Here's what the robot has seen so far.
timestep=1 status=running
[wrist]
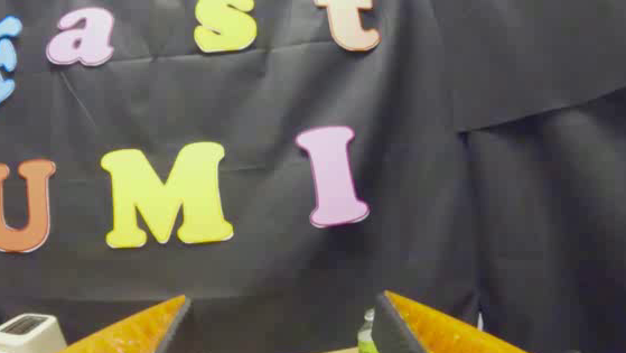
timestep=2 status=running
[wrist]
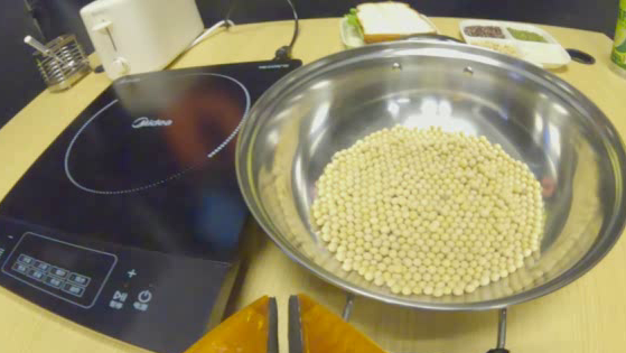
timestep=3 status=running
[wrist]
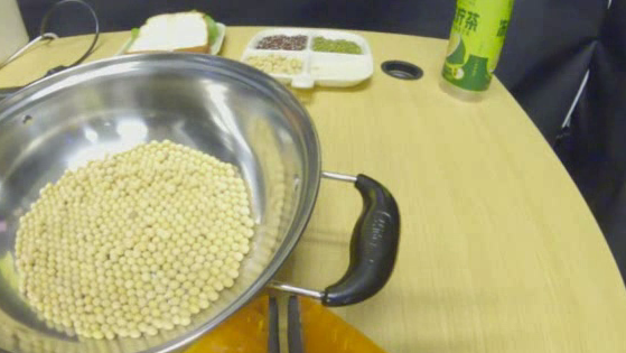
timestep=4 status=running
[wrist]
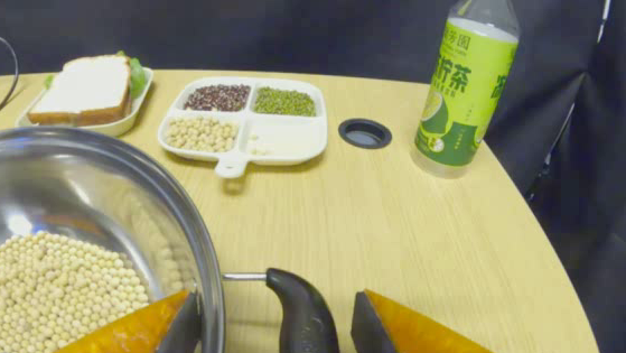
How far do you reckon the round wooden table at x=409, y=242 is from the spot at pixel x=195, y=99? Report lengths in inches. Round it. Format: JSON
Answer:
{"estimate_in": 11}
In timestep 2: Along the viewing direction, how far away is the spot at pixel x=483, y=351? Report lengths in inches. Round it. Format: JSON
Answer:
{"estimate_in": 7}
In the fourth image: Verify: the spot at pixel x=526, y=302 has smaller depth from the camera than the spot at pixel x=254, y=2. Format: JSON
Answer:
{"estimate": true}
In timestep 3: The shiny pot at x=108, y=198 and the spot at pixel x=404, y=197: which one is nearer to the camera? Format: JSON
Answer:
{"estimate": "shiny pot at x=108, y=198"}
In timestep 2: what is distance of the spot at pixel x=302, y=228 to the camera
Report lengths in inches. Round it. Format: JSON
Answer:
{"estimate_in": 10}
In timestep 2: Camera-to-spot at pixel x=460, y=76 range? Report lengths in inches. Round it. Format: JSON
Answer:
{"estimate_in": 13}
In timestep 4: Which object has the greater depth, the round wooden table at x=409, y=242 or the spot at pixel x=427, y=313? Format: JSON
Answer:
{"estimate": "round wooden table at x=409, y=242"}
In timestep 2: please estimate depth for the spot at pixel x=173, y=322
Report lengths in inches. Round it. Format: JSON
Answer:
{"estimate_in": 7}
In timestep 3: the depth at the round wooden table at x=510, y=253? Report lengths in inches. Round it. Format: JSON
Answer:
{"estimate_in": 9}
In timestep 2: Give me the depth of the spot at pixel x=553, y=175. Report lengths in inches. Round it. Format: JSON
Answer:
{"estimate_in": 10}
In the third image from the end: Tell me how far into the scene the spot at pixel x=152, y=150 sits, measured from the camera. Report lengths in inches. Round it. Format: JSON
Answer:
{"estimate_in": 12}
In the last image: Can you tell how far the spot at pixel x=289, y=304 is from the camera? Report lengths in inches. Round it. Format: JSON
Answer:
{"estimate_in": 5}
